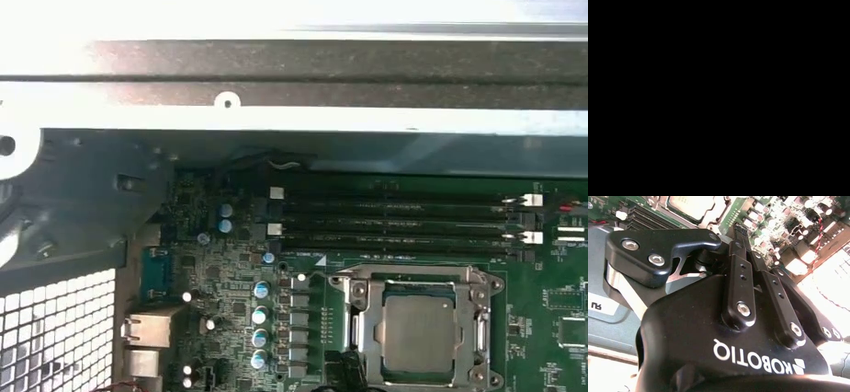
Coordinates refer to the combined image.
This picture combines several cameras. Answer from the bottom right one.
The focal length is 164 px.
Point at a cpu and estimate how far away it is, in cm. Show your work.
Pixel: (690, 203)
Edges: (675, 208), (711, 208)
Size in the image = 711 - 675 = 36 px
Real size ~ 4.0 cm
Depth = focal length * real size / size in the image = 164 * 4.0 / 36 = 18.2 cm
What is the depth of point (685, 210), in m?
0.180
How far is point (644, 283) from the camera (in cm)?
7.0
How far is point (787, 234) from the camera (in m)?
0.205
